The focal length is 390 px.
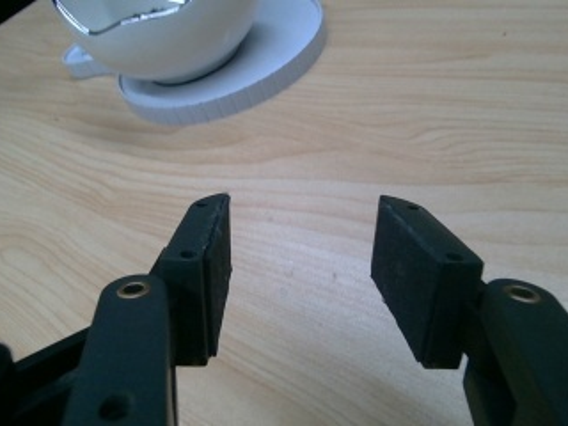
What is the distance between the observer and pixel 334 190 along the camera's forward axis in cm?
19.3

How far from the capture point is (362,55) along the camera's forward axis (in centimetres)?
26.0

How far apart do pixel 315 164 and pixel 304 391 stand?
0.114m

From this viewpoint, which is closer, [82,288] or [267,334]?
[267,334]

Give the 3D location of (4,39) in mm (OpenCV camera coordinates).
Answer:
(-369, -228, 492)

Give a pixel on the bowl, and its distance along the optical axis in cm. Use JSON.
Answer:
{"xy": [162, 34], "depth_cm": 21.7}

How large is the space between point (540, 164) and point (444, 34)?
0.403 feet

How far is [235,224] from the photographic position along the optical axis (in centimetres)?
19.5

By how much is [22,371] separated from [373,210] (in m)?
0.149

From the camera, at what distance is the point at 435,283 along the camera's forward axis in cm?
7.5

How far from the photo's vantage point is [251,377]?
14.6cm

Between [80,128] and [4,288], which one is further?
[80,128]

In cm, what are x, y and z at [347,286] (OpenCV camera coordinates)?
(2.6, 3.0, 16.0)

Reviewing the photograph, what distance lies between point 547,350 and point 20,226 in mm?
274

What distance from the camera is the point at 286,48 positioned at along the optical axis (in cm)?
26.2

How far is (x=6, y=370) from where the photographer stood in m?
0.053

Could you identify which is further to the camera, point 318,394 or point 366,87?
point 366,87

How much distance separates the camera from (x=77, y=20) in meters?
0.241
